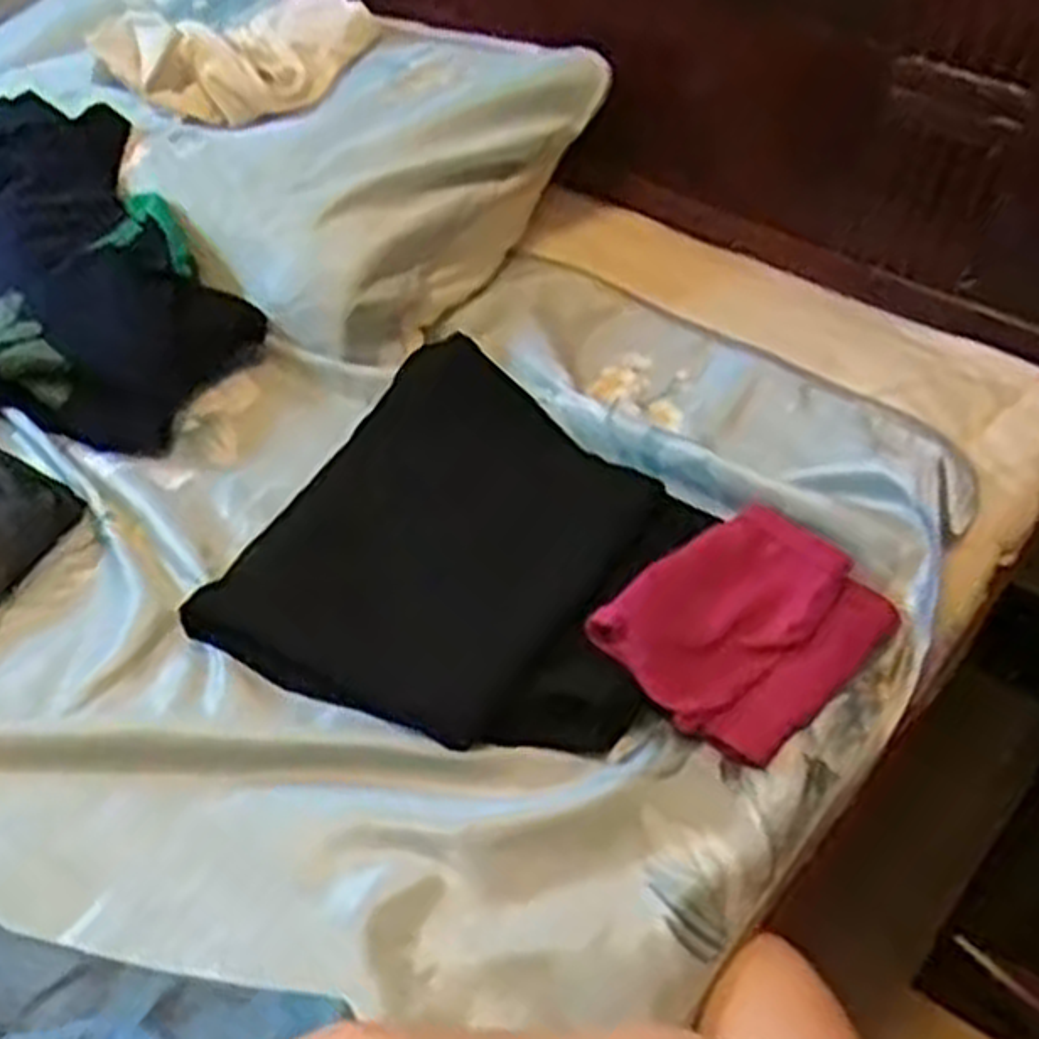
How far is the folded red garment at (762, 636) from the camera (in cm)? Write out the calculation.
Edges: (662, 712), (834, 544)
Physical size ~ 14.7 cm
Apparent size = sqrt((834 - 662)**2 + (712 - 544)**2) = 240 px
Focal length ~ 1250 px
Distance = focal length * physical size / apparent size = 1250 * 14.7 / 240 = 76.6 cm
